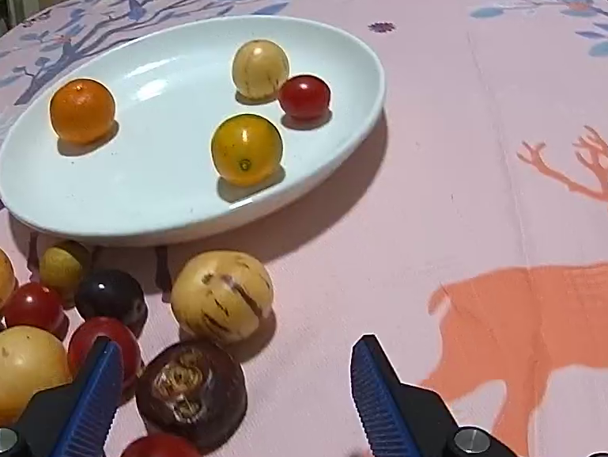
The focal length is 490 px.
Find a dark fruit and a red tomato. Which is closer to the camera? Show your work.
Dark fruit: pixel (190, 394), depth ≈ 16.4 cm
Red tomato: pixel (304, 97), depth ≈ 28.4 cm
Comparison: 16.4 < 28.4
Closer to the camera: dark fruit
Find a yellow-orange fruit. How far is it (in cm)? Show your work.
Location: (245, 148)
Edge pixels: (210, 152), (282, 152)
Size in pixels = 282 − 210 = 72 px
Physical size ≈ 3.6 cm
Distance from the camera = focal length × physical size ÷ size in pixels = 490 × 3.6 ÷ 72 = 24.5 cm
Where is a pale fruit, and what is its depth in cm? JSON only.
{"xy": [258, 69], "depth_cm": 31.4}
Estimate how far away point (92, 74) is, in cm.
38.1
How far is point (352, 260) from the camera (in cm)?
22.0
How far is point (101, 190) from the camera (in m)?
0.29
